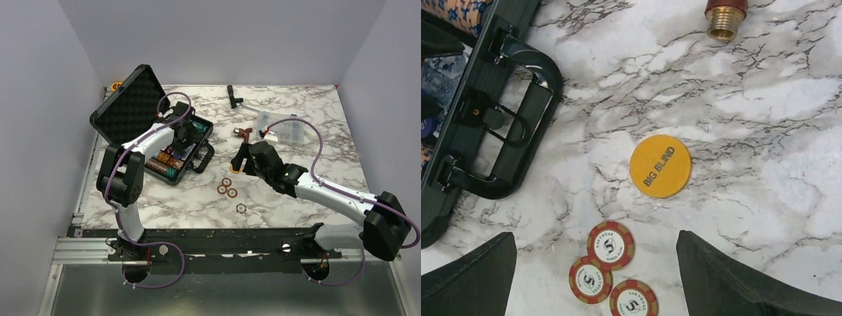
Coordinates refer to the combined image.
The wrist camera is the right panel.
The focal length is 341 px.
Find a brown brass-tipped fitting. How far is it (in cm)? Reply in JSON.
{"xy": [728, 7], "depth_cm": 21.8}
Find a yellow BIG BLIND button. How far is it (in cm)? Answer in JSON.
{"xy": [659, 167], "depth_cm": 25.7}
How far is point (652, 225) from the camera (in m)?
0.264
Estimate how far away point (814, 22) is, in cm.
21.8
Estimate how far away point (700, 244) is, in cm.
12.2
